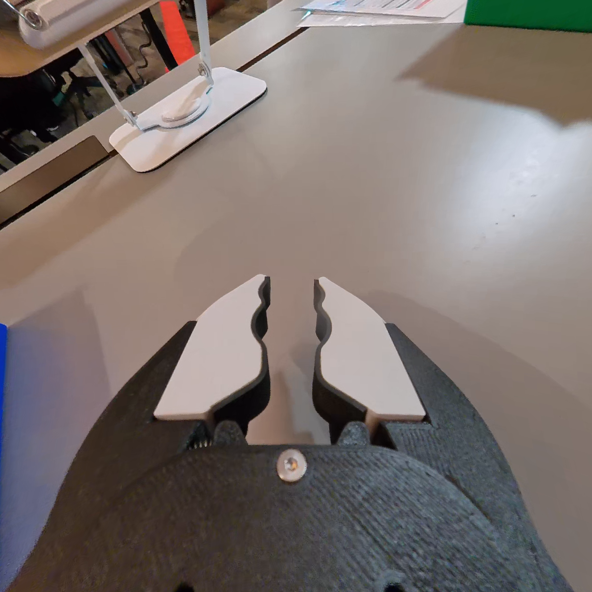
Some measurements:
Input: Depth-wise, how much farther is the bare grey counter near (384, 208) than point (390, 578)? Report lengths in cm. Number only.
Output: 17.6
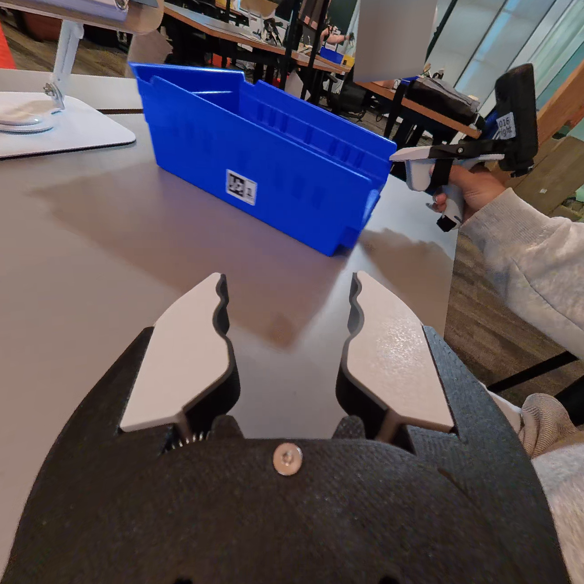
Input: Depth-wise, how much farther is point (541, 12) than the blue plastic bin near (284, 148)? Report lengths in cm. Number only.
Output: 398.0
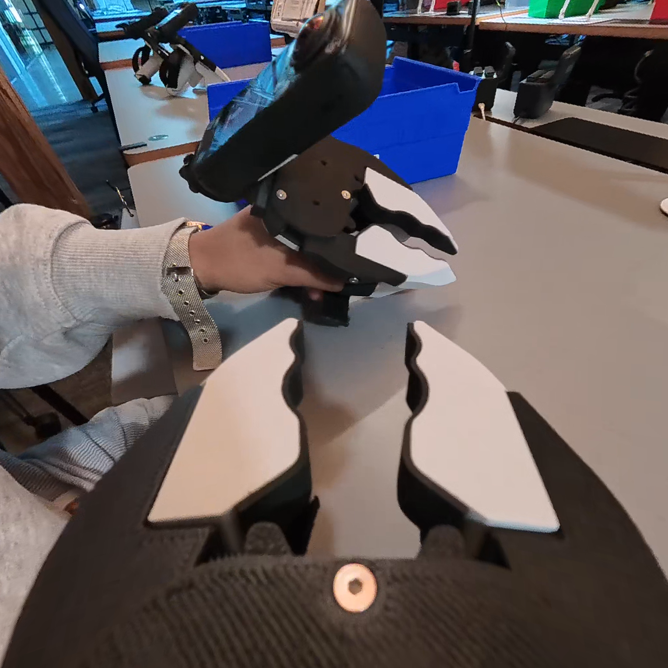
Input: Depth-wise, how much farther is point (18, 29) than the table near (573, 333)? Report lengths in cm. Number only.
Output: 462.0
